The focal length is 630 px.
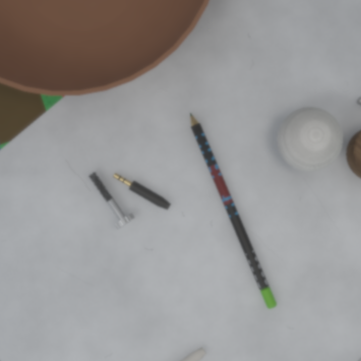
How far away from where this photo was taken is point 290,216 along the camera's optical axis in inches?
17.17

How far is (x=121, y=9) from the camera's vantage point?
1.453 feet

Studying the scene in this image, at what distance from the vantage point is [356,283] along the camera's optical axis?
0.432 m

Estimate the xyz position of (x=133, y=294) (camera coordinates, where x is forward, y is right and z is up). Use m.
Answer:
(0.435, -0.032, -0.079)

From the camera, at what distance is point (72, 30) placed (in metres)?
0.443

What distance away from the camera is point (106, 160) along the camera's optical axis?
1.447ft

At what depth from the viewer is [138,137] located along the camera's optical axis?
44.1 centimetres

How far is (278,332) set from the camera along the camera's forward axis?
43.2 centimetres

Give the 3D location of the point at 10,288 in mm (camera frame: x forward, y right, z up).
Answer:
(437, -117, -75)

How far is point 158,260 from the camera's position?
1.431 feet

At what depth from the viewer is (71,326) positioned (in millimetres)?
435
